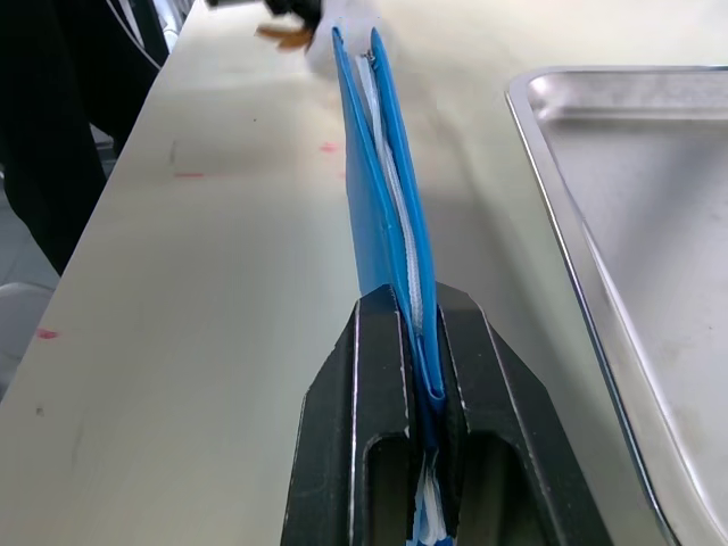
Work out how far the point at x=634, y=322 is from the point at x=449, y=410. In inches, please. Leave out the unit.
5.4
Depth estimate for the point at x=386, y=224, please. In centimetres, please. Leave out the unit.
9.4
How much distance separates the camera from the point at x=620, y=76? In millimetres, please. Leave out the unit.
278
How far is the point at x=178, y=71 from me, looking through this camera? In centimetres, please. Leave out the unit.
35.0
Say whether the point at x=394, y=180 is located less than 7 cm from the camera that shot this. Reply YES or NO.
NO
